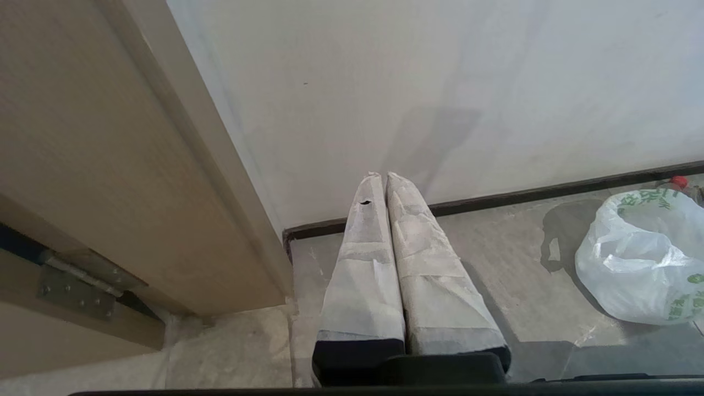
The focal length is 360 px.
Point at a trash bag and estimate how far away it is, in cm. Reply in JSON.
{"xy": [639, 257], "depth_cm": 61.6}
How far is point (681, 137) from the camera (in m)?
0.767
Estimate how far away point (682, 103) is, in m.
0.663
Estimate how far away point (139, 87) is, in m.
0.273
